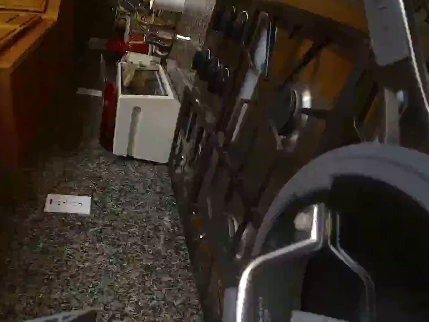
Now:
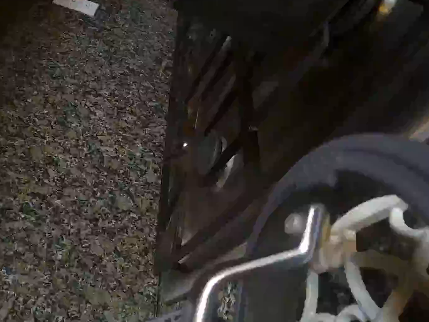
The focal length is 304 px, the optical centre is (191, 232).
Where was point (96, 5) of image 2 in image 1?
[88, 199]
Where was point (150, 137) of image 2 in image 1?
out of view
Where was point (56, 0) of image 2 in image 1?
[47, 207]
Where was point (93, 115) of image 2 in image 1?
out of view
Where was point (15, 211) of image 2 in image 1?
out of view
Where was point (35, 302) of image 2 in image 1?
out of view
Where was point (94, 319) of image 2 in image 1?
out of view
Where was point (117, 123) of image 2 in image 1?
out of view
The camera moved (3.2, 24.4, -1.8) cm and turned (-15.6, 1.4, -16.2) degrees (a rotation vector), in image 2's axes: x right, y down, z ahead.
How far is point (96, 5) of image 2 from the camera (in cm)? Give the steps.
Same point in image 1: (88, 199)
Lens distortion: too large to triangulate
Estimated depth ≈ 74.4 cm
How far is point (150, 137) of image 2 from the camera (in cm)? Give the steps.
Same point in image 1: out of view, so can't triangulate
Estimated depth ≈ 62.3 cm
